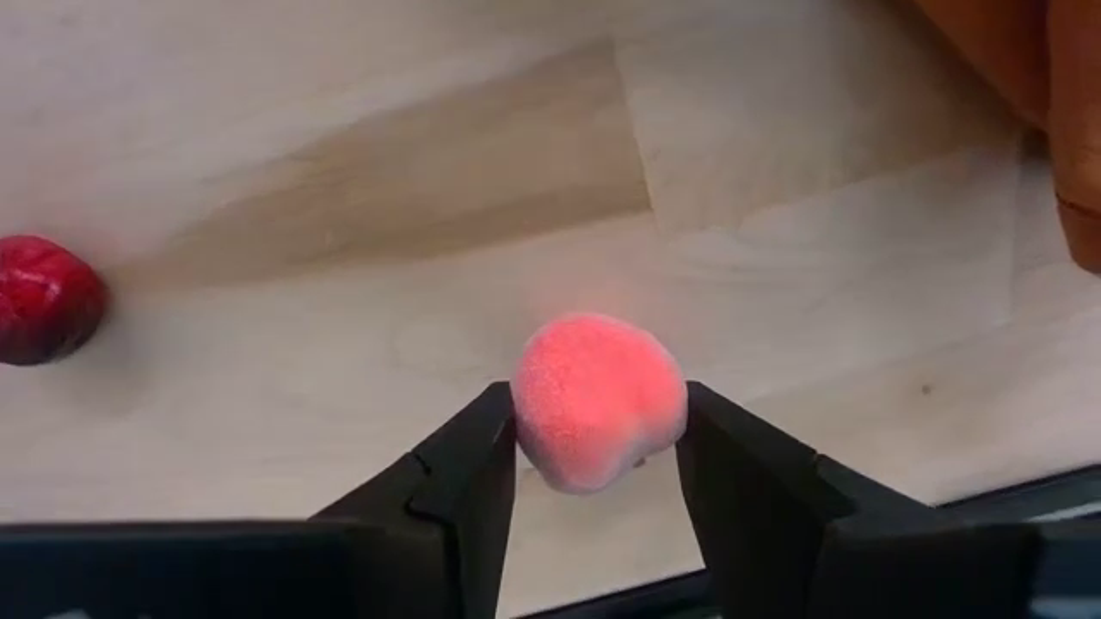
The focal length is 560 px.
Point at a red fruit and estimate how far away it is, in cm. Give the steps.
Position in the image: (43, 300)
Edges: (55, 245), (55, 358)
Apparent span = 358 - 245 = 113 px
Actual span ≈ 2.0 cm
Depth = focal length × actual span / apparent span = 560 × 2.0 / 113 = 9.9 cm
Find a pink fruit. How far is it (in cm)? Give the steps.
Position in the image: (597, 399)
Edges: (547, 323), (636, 464)
Apparent span = √((636 - 547)² + (464 - 323)²) = 167 px
Actual span ≈ 3.0 cm
Depth = focal length × actual span / apparent span = 560 × 3.0 / 167 = 10.1 cm
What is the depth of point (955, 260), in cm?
11.6
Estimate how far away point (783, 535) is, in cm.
6.6
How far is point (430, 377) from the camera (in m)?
0.121
